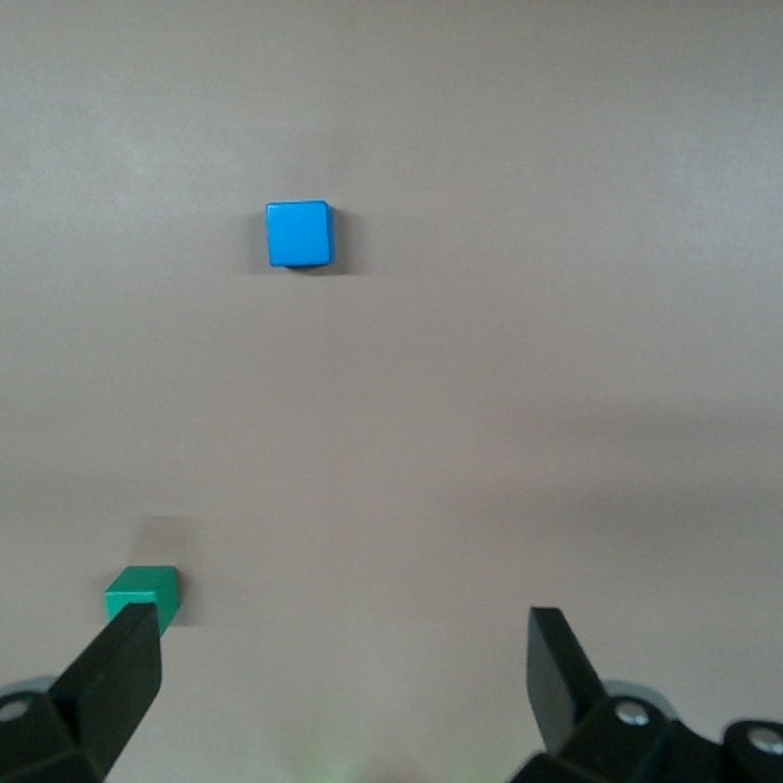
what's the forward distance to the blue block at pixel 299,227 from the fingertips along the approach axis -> 0.362 m.
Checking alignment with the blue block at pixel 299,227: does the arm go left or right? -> Left.
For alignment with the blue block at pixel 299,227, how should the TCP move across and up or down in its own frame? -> Left 0.060 m, then up 0.152 m.
